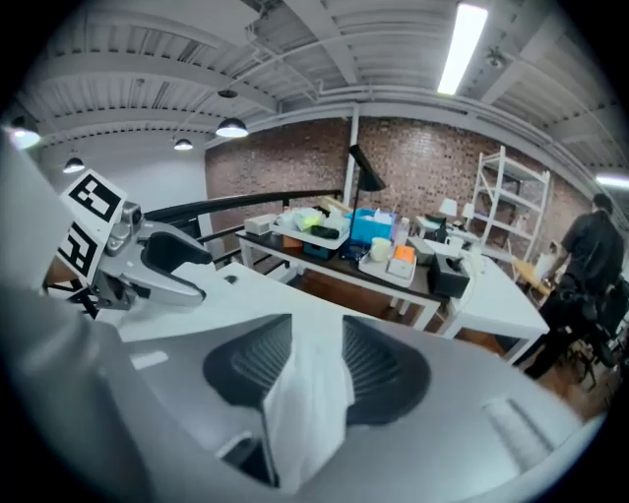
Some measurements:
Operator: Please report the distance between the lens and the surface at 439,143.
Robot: ~1.54 metres
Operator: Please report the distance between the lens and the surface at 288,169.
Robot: ~2.98 metres
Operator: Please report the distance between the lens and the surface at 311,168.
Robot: ~2.74 metres
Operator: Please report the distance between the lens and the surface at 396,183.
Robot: ~2.12 metres
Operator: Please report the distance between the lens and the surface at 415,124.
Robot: ~1.59 metres
